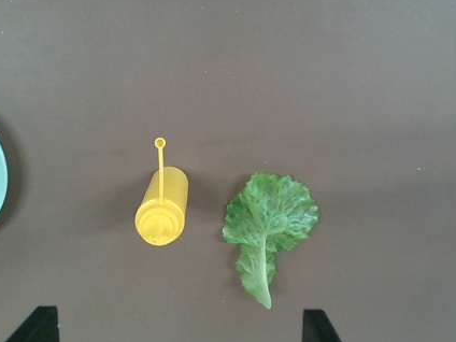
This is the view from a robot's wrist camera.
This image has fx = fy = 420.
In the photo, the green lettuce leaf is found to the right of the gripper.
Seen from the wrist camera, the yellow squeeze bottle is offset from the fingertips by 3.5cm to the left.
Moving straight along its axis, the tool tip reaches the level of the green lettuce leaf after 36.4cm.
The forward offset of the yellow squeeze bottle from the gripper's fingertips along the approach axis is 22.4cm.
